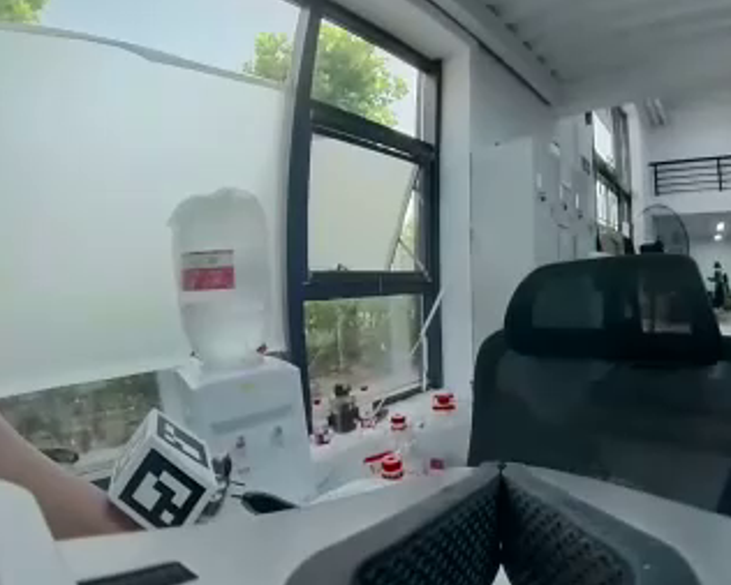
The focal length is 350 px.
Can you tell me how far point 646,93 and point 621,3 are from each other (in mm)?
831

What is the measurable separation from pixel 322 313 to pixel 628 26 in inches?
108.49

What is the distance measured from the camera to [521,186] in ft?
5.45

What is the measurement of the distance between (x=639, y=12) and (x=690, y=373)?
8.488 feet

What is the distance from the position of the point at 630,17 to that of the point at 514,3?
81.2cm

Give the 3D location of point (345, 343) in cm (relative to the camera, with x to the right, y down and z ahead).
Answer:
(-11.2, 27.7, 197.5)

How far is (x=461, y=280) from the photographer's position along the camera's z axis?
2037mm

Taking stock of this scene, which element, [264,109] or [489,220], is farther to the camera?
[489,220]

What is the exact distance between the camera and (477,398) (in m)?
0.62

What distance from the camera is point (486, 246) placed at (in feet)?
6.17

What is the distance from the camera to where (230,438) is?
94.4cm

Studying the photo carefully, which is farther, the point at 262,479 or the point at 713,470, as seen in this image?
the point at 262,479

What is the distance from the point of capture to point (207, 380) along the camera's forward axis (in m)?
0.93

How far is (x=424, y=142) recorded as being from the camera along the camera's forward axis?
2.09 meters

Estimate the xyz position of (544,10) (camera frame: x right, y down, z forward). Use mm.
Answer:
(1010, -1905, 1714)

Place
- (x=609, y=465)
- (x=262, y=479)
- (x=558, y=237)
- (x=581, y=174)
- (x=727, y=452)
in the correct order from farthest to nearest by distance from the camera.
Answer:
(x=581, y=174) > (x=558, y=237) > (x=262, y=479) > (x=609, y=465) > (x=727, y=452)

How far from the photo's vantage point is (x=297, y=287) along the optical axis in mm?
1675

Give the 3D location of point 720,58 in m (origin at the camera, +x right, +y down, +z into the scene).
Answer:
(2.363, -1.796, 1.340)

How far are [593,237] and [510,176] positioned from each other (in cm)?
103.4

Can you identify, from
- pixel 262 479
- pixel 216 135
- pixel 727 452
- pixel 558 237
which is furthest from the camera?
pixel 558 237

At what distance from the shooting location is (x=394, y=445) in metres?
1.45

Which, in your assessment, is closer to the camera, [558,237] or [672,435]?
[672,435]

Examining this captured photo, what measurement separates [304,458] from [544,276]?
0.90m
